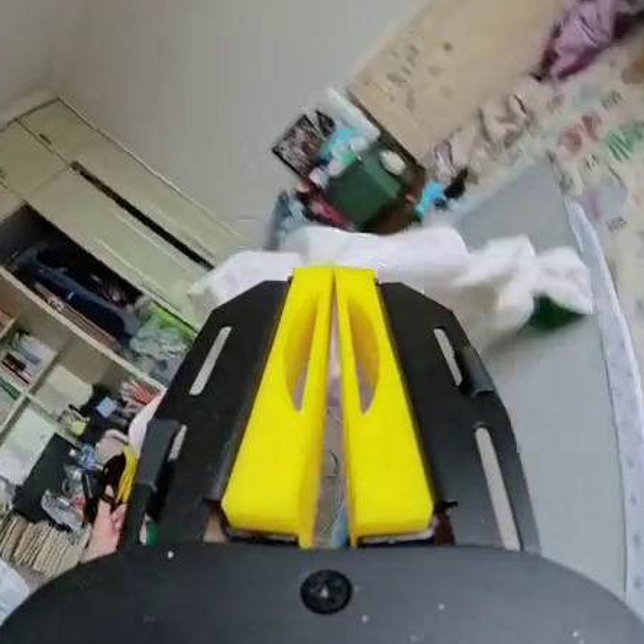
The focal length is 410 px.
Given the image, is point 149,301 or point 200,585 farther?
point 149,301

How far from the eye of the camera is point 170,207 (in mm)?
2665

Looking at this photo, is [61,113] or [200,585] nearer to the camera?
[200,585]

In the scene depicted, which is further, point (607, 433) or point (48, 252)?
point (48, 252)

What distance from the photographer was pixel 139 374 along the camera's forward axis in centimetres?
216.8

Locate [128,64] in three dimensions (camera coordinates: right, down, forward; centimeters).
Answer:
(-124.3, -158.2, 206.8)

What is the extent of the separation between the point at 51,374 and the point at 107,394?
16.93 inches

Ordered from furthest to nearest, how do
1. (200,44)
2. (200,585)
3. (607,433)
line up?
1. (200,44)
2. (607,433)
3. (200,585)

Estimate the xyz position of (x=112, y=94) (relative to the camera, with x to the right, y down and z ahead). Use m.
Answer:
(-1.420, -1.474, 2.238)

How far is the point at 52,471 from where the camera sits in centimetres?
202.0

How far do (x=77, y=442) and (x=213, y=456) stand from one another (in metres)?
2.63

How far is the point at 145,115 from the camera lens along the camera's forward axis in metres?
2.32

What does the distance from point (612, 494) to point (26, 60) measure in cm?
324.2

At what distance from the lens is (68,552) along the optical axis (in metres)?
1.73

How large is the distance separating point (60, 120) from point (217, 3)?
1.45 metres

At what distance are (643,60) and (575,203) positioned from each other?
671 mm

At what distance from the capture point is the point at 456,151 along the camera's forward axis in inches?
64.84

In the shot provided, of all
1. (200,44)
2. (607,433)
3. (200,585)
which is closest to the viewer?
(200,585)

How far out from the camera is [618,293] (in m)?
0.71

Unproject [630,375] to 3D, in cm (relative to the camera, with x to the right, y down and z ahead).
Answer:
(53.8, 10.7, 59.3)

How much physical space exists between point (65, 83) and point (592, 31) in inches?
122.84

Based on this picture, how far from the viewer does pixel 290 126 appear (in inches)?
87.56

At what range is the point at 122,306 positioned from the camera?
2393 mm
